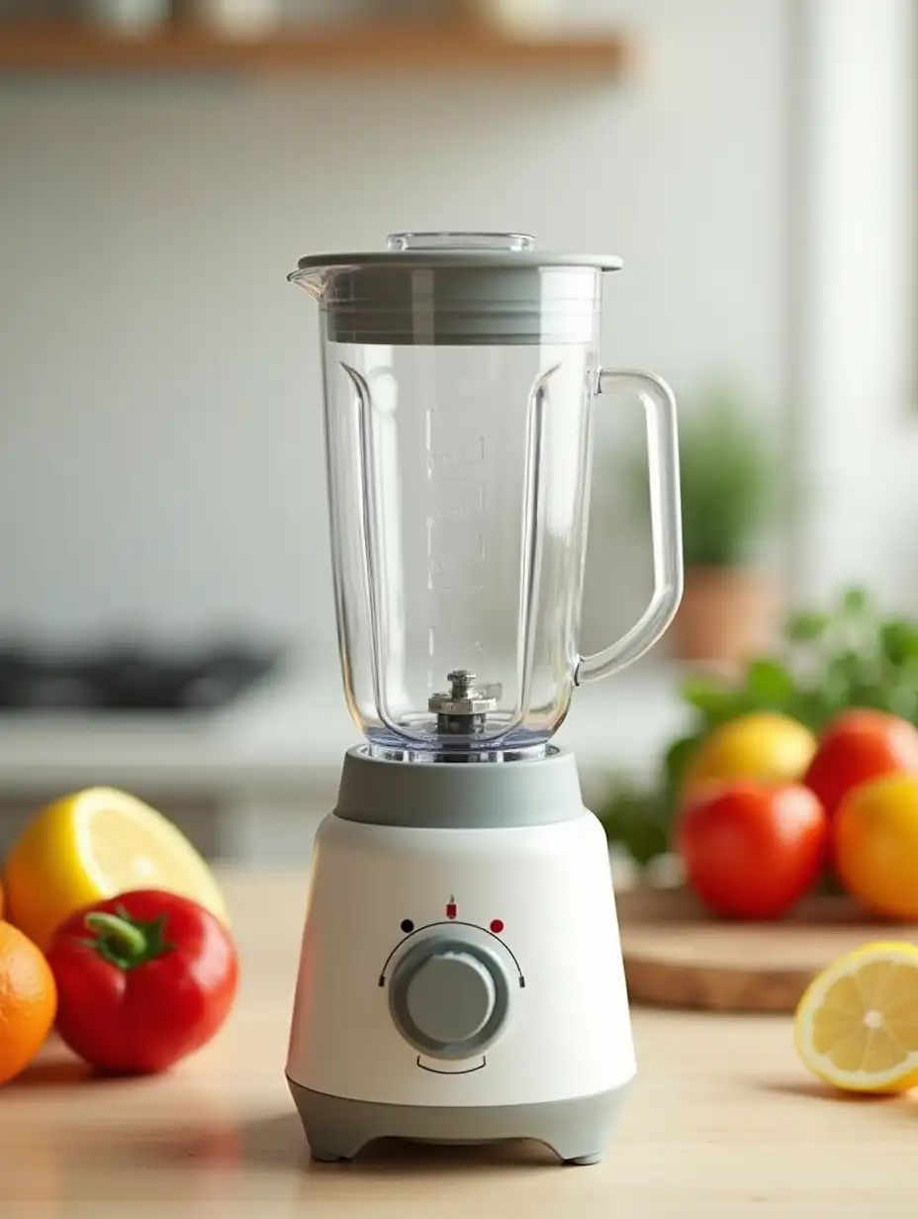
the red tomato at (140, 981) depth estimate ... 128 cm
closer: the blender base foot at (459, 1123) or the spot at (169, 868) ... the blender base foot at (459, 1123)
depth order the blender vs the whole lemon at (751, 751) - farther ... the whole lemon
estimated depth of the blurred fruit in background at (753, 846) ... 149 cm
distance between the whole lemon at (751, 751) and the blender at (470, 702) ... 42 cm
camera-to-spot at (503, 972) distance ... 115 cm
